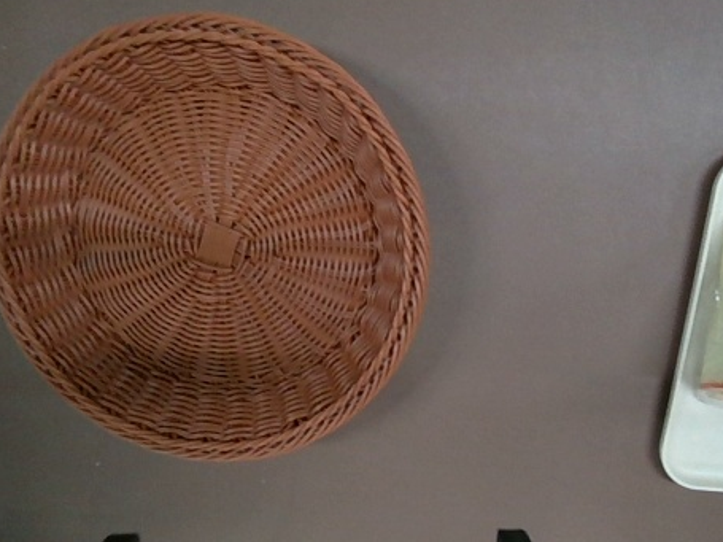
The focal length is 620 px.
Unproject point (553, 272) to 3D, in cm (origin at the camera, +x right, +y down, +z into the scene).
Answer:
(14.3, 0.1, 44.9)

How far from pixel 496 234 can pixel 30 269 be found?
32.7 centimetres

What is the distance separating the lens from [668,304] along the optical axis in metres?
0.446

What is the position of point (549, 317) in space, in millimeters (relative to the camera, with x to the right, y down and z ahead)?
(142, 35, 455)

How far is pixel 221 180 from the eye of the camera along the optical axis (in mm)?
444

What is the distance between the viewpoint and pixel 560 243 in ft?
1.459

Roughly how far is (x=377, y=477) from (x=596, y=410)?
181 millimetres

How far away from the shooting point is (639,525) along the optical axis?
477mm

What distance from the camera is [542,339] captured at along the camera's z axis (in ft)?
1.502

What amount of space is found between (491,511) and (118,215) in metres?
0.365

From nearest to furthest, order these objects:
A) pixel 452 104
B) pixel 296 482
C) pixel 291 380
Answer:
pixel 452 104
pixel 291 380
pixel 296 482

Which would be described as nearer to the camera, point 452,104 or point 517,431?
point 452,104

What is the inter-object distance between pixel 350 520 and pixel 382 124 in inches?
12.41

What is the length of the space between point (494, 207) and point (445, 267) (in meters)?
0.057

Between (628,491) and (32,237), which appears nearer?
(32,237)

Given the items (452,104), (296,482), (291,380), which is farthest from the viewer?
(296,482)

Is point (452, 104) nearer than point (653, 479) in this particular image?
Yes

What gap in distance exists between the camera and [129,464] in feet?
1.651

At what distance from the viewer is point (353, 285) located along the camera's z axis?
448 millimetres

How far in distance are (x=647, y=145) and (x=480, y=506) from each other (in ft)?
1.002

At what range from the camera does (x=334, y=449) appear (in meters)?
0.486

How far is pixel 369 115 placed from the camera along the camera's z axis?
38.5cm

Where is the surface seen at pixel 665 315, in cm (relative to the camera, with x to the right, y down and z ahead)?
(22.9, 3.4, 44.8)
